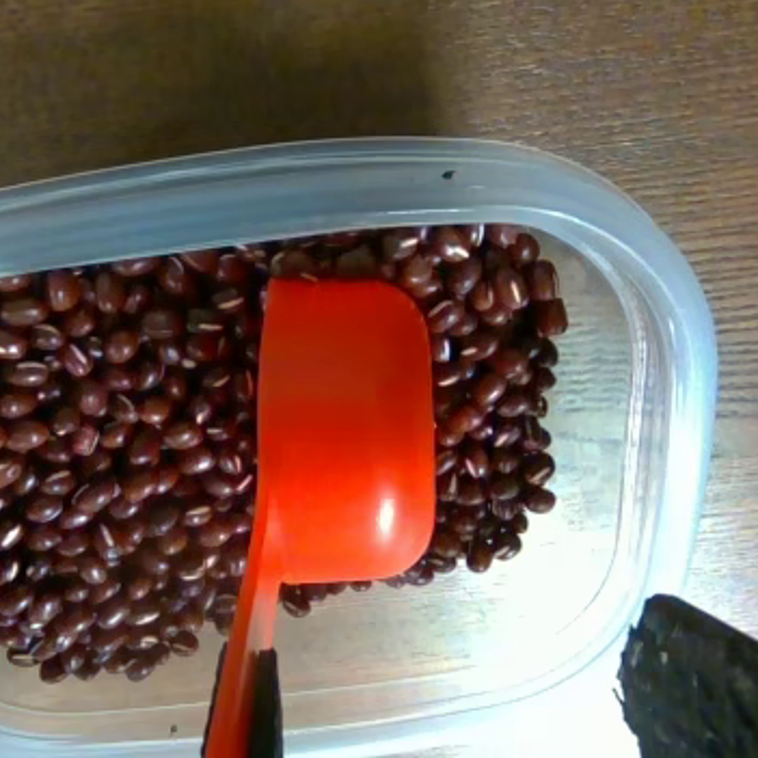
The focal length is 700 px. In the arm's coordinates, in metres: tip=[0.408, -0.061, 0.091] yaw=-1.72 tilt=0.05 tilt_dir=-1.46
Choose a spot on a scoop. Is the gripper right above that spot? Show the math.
Scoop: at (346, 437)
Where the gripper would land: (293, 532)
Gap right in the image: about 0.009 m
Gap up in the image: about 0.014 m
Image right, in the arm's axes = (cos(yaw), sin(yaw)) = (cos(-1.72), sin(-1.72)) = (-0.149, -0.989)
Image up, in the arm's axes = (-sin(yaw), cos(yaw)) = (0.989, -0.149)
Move = gap right * image right + gap up * image up = 0.009 * (-0.149, -0.989) + 0.014 * (0.989, -0.149) = (0.013, -0.011) m
Goal = tip + move = (0.408, -0.061) + (0.013, -0.011) = (0.421, -0.072) m
Length of the move = sqrt(0.013^2 + (-0.011)^2) = 0.017 m
Lined up (within 0.02 m)? 0.017 < 0.02, so yes
